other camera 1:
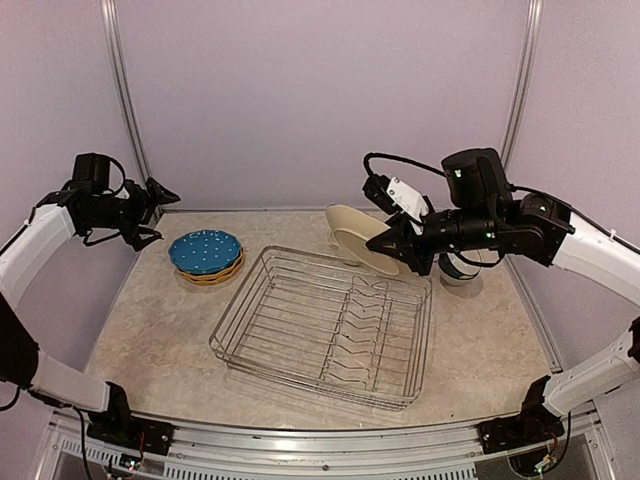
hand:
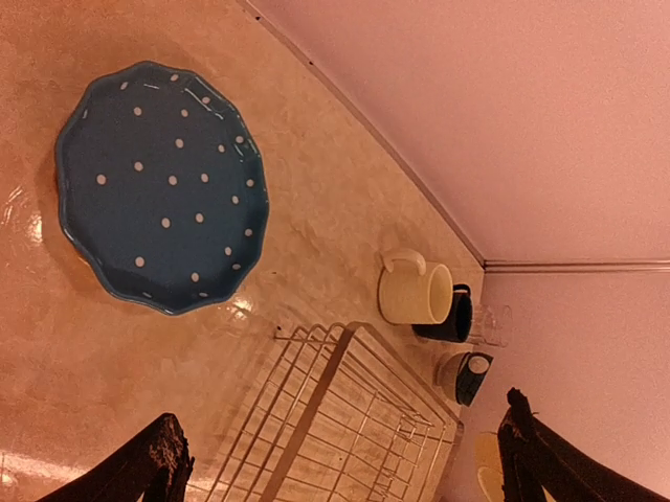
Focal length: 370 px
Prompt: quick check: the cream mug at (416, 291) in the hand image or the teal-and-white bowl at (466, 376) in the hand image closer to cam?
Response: the cream mug

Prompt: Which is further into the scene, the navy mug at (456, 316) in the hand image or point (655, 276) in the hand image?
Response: point (655, 276) in the hand image

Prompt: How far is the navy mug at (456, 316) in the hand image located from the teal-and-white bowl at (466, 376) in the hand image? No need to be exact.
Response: around 161mm

